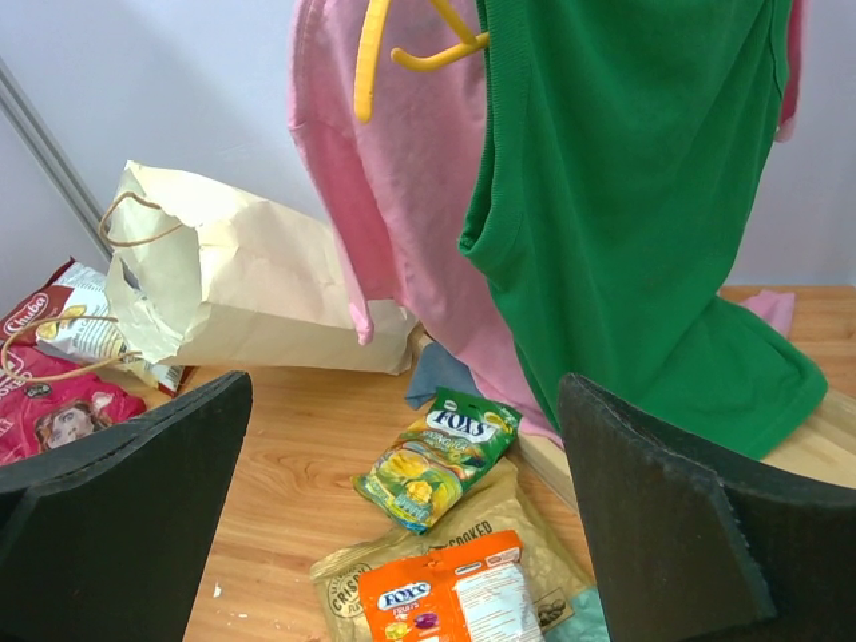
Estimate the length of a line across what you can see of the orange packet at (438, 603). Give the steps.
Real size ≈ 12.4 cm
Opposite edges: (367, 619), (525, 585)
Size in the image = √((525 − 367)² + (619 − 585)²) = 162 px
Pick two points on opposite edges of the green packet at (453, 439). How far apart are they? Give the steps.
Real size ≈ 15.1 cm
Opposite edges: (386, 512), (490, 401)
Size in the image = √((490 − 386)² + (512 − 401)²) = 152 px
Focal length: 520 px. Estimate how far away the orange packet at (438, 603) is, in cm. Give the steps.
Distance = focal length × real size / size in the image = 520 × 12.4 / 162 = 39.8 cm
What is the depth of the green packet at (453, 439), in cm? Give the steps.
Distance = focal length × real size / size in the image = 520 × 15.1 / 152 = 51.7 cm
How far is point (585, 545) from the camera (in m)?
0.451
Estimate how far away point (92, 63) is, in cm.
72.7
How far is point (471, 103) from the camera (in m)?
0.385
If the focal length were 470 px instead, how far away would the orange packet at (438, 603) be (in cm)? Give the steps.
Distance = focal length × real size / size in the image = 470 × 12.4 / 162 = 36.0 cm
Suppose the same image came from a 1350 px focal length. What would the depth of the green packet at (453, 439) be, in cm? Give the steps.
Distance = focal length × real size / size in the image = 1350 × 15.1 / 152 = 134.1 cm
